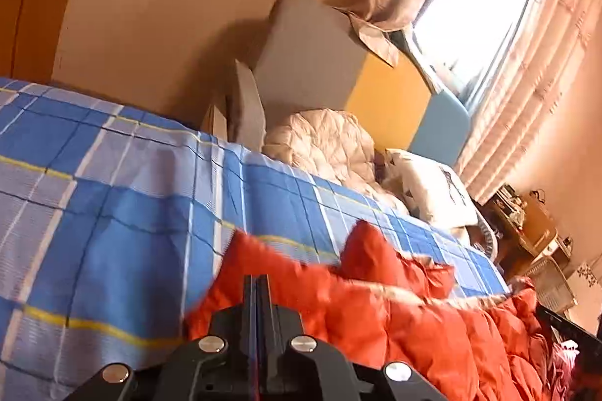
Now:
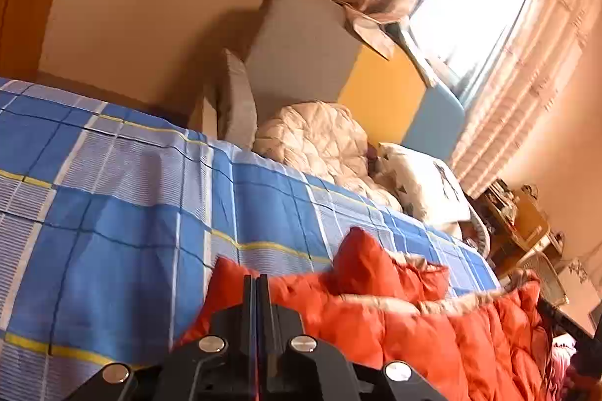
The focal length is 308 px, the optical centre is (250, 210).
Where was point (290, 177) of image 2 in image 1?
[297, 178]
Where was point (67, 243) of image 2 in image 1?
[86, 227]
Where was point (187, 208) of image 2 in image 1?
[200, 200]
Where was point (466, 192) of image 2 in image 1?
[474, 197]
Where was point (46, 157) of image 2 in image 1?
[67, 152]
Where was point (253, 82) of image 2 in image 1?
[261, 90]
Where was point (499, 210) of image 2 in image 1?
[507, 216]
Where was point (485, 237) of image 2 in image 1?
[492, 241]
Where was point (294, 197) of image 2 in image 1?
[302, 196]
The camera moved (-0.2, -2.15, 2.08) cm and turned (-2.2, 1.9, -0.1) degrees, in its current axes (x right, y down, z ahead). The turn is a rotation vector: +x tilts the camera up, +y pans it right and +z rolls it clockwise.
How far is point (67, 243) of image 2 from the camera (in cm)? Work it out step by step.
In image 1: (86, 227)
Lens distortion: too large to triangulate
Depth ≈ 22.4 cm
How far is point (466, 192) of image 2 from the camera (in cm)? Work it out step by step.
In image 1: (474, 197)
Lens distortion: too large to triangulate
Depth ≈ 159.1 cm
